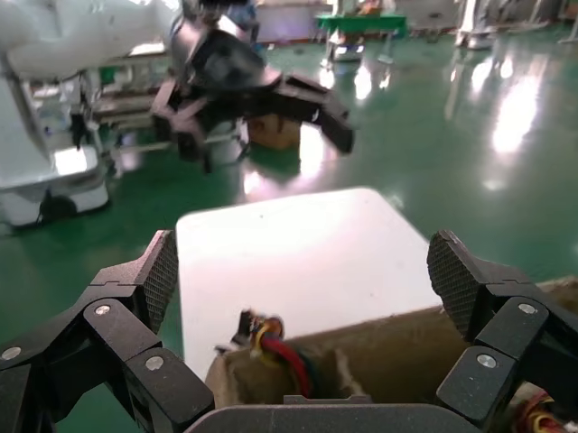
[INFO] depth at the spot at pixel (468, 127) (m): 2.6
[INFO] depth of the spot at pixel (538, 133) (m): 2.6
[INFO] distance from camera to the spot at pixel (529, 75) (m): 3.5
